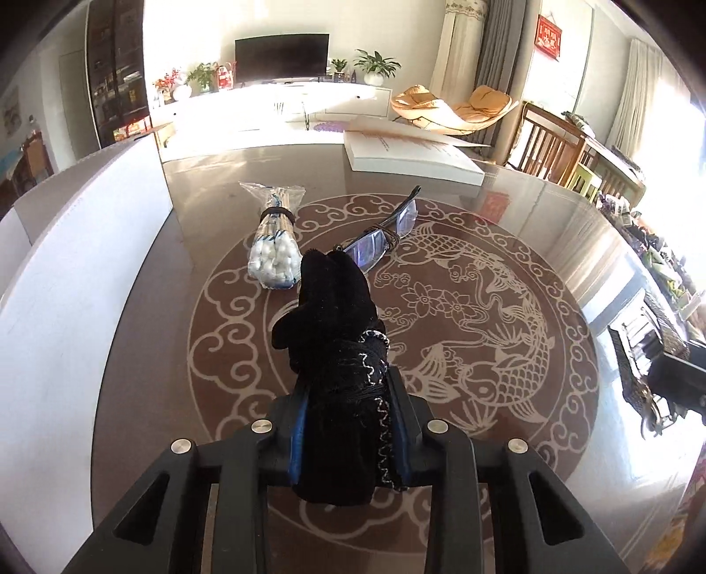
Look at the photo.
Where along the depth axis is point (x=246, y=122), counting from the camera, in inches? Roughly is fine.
84 in
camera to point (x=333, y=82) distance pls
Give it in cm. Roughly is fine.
203 cm
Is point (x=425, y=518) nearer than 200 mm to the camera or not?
yes
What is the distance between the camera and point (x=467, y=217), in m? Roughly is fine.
0.30 m
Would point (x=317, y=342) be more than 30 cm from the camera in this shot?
no
